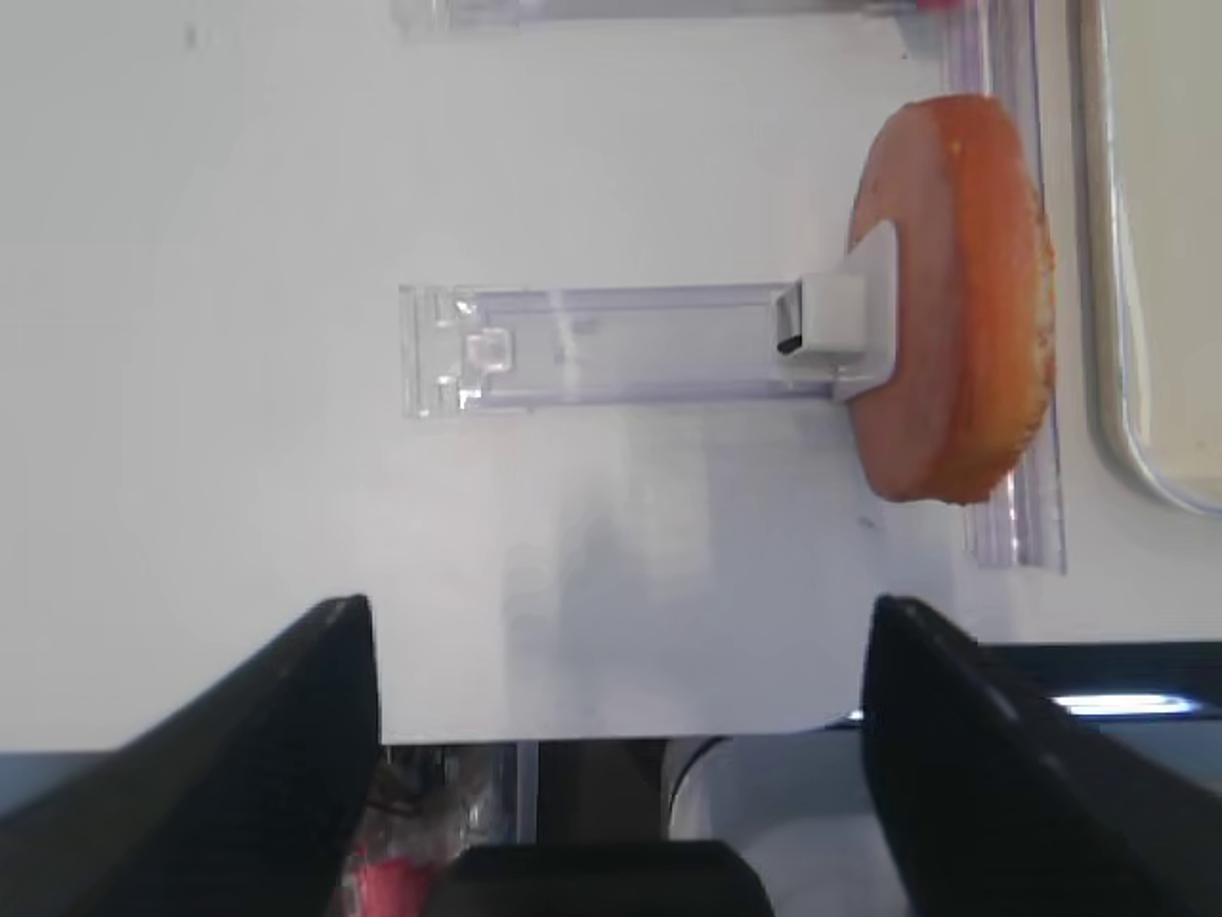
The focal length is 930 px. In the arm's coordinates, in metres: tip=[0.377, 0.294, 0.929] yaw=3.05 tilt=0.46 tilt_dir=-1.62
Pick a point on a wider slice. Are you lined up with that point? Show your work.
Wider slice: at (957, 415)
Going straight down, the gripper lands at: (623, 556)
Gap right in the picture ≈ 0.066 m
Gap up in the picture ≈ 0.033 m
Picture right, in the arm's axes = (cos(yaw), sin(yaw)) = (cos(3.05), sin(3.05)) = (-0.996, 0.091)
Picture up, in the arm's axes = (-sin(yaw), cos(yaw)) = (-0.091, -0.996)
Move = gap right * picture right + gap up * picture up = 0.066 * (-0.996, 0.091) + 0.033 * (-0.091, -0.996) = (-0.069, -0.027) m
New position = tip + move = (0.377, 0.294) + (-0.069, -0.027) = (0.308, 0.267) m
Distance to move = sqrt((-0.069)^2 + (-0.027)^2) = 0.074 m
Lined up (within 0.02 m)? 0.074 >= 0.02, so no
